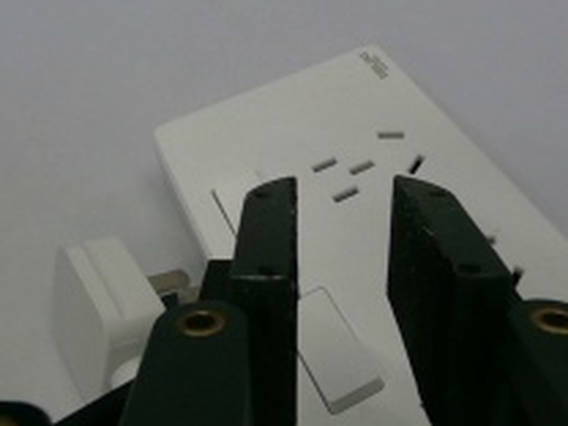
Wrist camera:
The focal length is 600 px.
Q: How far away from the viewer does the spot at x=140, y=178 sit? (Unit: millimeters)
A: 210 mm
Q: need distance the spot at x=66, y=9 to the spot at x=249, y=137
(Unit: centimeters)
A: 14.9 cm
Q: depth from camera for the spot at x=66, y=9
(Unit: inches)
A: 10.9 in
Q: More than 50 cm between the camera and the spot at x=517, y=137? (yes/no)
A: No
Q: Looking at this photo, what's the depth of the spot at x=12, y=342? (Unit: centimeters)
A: 17.7 cm
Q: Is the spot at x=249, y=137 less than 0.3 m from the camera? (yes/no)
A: Yes
